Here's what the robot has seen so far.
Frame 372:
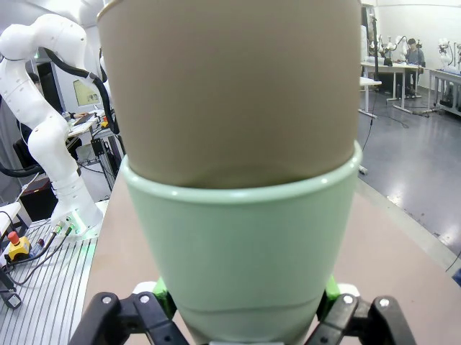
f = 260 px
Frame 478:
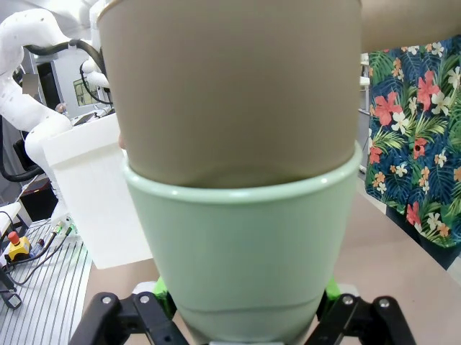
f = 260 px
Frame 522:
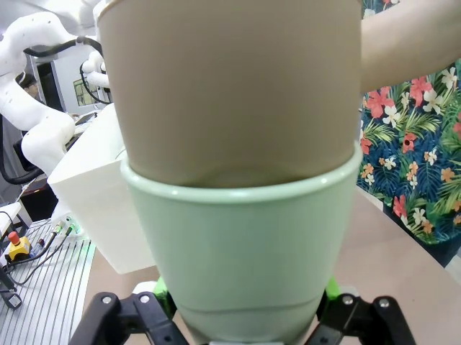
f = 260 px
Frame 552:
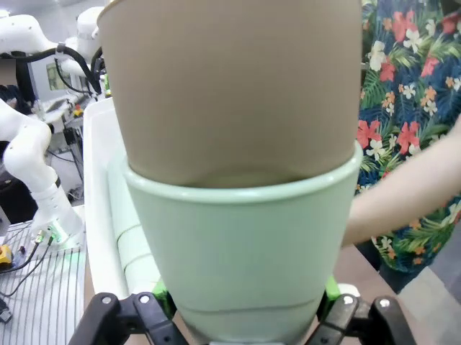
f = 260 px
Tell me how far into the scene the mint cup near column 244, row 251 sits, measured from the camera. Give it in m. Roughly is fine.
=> 0.06 metres.
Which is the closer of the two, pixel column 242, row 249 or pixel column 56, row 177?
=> Pixel column 242, row 249.
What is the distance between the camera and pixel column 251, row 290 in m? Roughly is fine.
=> 0.07 metres.
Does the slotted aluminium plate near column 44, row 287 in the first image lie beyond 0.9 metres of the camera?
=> No.
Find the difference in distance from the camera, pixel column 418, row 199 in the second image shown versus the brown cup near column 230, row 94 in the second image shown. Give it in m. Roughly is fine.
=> 0.40 metres.
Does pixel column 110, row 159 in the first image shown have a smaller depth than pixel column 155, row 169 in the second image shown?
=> No.
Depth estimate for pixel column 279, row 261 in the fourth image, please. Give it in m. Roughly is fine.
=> 0.07 metres.
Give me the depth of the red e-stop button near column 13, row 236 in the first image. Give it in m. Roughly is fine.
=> 0.67 metres.
